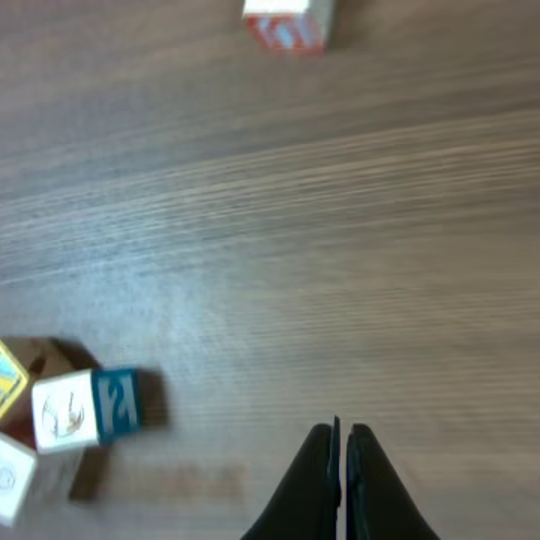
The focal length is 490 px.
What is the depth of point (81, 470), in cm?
23.1
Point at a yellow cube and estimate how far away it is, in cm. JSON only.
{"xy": [14, 360], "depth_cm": 21.1}
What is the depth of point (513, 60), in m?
0.21
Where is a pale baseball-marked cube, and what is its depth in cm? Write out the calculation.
Pixel: (87, 411)
Endpoints: (81, 372), (92, 445)
Apparent size = √((92 - 81)² + (445 - 372)²) = 74 px
Actual size ≈ 3.0 cm
Distance = focal length · actual size / apparent size = 490 · 3.0 / 74 = 19.9 cm
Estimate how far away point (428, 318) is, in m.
0.20
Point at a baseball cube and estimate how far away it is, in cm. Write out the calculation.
Pixel: (288, 23)
Endpoints: (249, 27), (330, 27)
Apparent size = 330 - 249 = 81 px
Actual size ≈ 3.7 cm
Distance = focal length · actual size / apparent size = 490 · 3.7 / 81 = 22.4 cm
